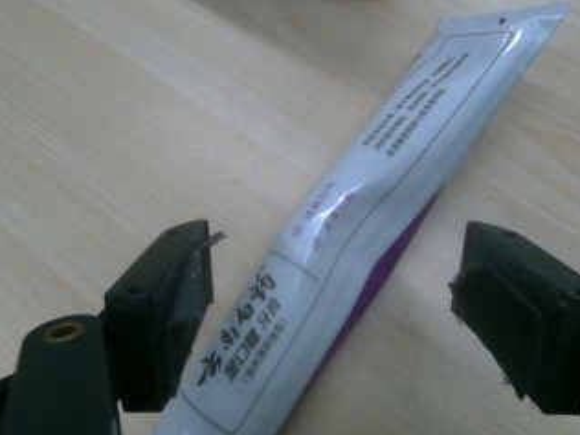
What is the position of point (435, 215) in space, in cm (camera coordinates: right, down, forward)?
(5.2, -0.1, 14.0)

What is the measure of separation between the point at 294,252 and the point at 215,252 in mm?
43

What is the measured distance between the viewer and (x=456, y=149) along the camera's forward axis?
12.2 centimetres

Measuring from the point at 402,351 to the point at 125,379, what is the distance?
0.294 feet

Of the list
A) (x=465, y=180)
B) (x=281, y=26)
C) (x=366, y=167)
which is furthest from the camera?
(x=281, y=26)

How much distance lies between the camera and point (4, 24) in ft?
0.594

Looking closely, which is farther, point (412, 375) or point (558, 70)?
point (558, 70)

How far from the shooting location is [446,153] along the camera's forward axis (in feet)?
0.395

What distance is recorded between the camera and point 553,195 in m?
0.139

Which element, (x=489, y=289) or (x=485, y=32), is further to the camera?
(x=485, y=32)

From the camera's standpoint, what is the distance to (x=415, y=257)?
0.137 meters

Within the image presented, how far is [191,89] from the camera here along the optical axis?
16.4cm

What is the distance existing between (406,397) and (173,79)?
14.8 cm

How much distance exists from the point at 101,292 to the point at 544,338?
0.438 ft

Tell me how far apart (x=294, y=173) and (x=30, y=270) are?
4.05 inches

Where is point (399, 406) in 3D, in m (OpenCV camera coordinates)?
(0.034, 0.059, 0.124)

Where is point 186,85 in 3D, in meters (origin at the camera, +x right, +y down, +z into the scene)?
(-0.043, -0.054, 0.165)

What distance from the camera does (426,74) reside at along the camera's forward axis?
13.4 centimetres

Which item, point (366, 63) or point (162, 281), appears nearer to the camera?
point (162, 281)

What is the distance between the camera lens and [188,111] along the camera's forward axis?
16.1 centimetres

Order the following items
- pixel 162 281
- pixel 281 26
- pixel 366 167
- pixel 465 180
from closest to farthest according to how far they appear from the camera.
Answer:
pixel 162 281
pixel 366 167
pixel 465 180
pixel 281 26

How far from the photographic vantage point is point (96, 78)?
169 millimetres

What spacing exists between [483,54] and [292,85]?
0.230 ft
